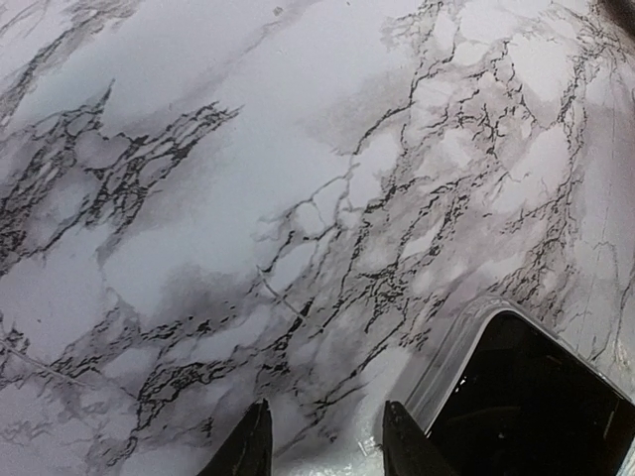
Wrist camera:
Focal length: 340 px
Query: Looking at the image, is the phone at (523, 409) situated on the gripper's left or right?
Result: right
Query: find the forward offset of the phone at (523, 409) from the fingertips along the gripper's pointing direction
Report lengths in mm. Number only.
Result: 11
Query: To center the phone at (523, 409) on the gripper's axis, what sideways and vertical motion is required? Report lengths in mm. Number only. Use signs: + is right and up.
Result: 83, -23
